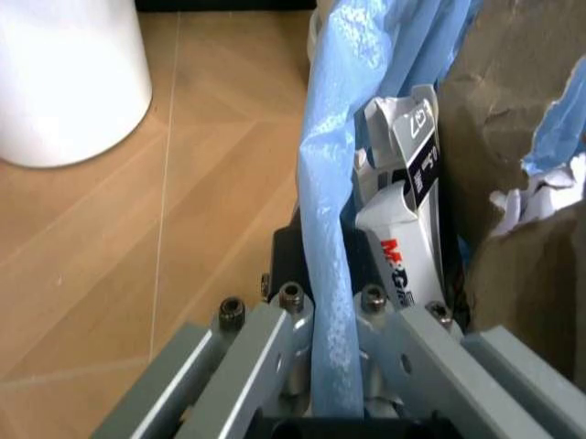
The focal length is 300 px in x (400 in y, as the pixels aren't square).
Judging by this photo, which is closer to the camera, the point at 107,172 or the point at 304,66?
the point at 107,172

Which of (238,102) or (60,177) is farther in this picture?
(238,102)

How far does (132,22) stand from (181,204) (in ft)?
1.004

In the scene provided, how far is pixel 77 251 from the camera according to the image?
1.686 feet

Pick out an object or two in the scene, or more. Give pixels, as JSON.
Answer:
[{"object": "light blue bag", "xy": [334, 228]}]

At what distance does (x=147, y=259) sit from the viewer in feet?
1.708

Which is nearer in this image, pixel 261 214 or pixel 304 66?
pixel 261 214

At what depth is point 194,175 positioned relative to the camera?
62.1 cm

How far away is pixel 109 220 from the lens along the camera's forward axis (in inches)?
21.64

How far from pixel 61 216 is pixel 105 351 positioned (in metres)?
0.238

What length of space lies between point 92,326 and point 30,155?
0.312 m

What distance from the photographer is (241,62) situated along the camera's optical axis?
0.836 metres

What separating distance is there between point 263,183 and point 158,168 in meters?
0.221

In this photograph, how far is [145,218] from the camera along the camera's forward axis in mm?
560

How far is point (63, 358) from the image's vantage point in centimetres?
43.1

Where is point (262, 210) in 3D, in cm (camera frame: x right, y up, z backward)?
(-5.9, 1.6, -59.4)

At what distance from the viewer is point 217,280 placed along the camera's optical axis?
514 mm

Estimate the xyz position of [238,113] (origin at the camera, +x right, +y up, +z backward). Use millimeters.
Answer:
(-131, 199, -728)
